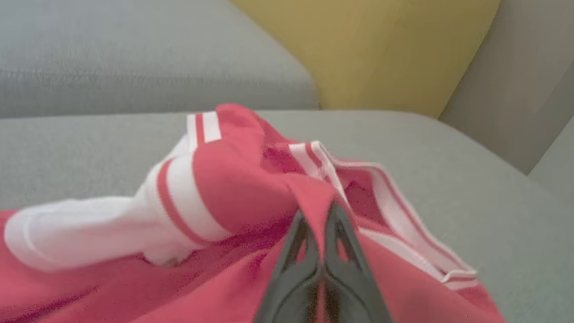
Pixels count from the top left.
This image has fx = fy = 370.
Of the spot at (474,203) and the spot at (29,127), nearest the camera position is the spot at (29,127).
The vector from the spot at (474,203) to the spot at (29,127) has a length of 43.1 centimetres.
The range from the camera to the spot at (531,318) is 27.0 centimetres.
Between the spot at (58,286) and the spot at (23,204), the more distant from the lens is the spot at (23,204).
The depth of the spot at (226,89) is 61.3 centimetres.
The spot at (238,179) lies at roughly 11.6 centimetres from the camera.
